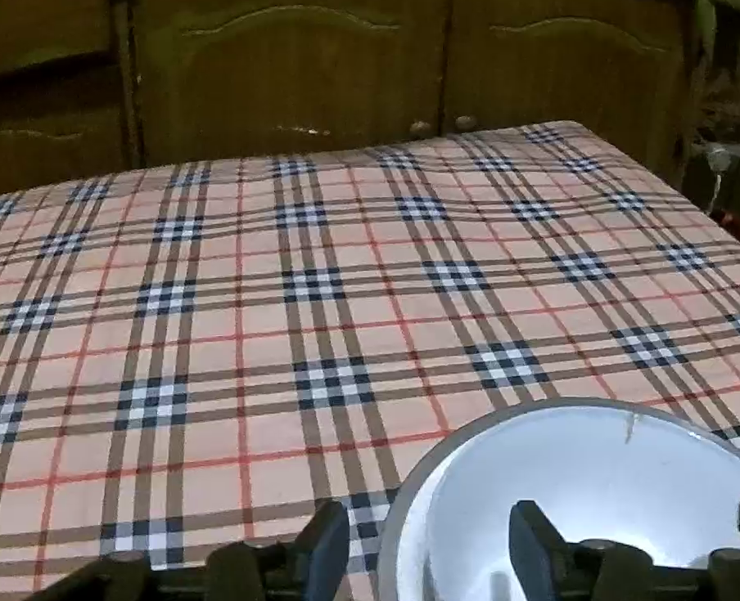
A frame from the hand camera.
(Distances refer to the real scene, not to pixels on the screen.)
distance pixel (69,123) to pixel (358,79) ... 14.0 inches.
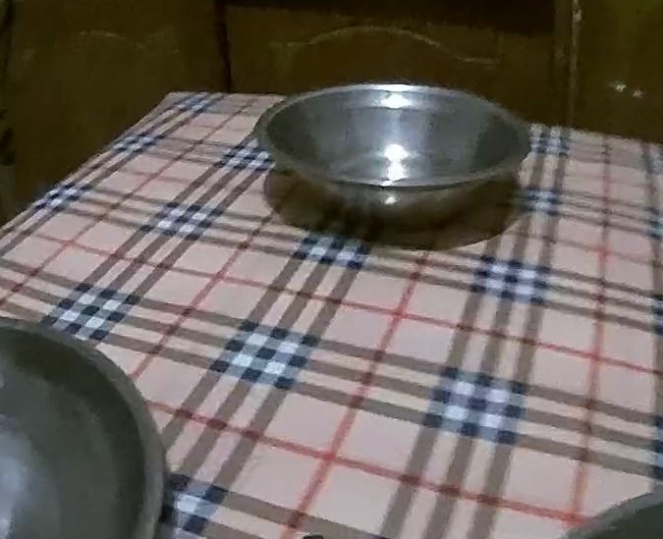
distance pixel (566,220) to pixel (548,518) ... 9.1 inches.
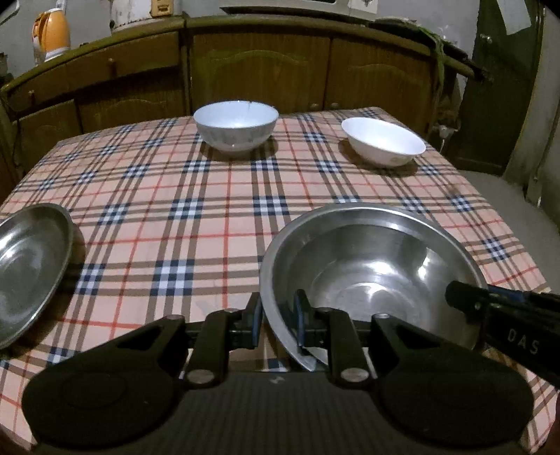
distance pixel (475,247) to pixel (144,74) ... 32.1 inches.
